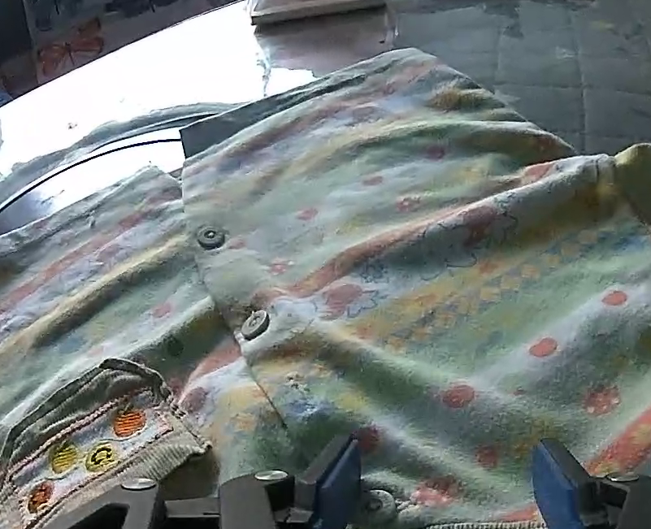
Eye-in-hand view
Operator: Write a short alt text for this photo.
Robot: A pastel striped, buttoned garment spread out in front of a gripper with dark blue-tipped jaws.
Operator: the spot at (310, 346) further from lens than the point at (648, 59)
Answer yes or no.
Robot: no
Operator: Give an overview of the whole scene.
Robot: A pale, colourful button-up garment lies spread over a surface, with a patch of small round designs at the lower left. Two dark gripper jaws reach in from the bottom edge. Bright light glares off the shiny surface behind the garment, and a greyish area with faint lines is at the upper right.
Operator: What is the distance between the camera and the spot at (381, 340)? (in inches) A rough figure will do. Spell it out.
Robot: eight inches
Operator: please estimate depth for the pale green flowered button-up cardigan at (485, 287)
(in inches) A rough figure will do. Spell it out.
Robot: eight inches
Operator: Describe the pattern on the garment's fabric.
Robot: It has soft multicoloured stripes in green, yellow, white and orange-red, with reddish dots and flower outlines.
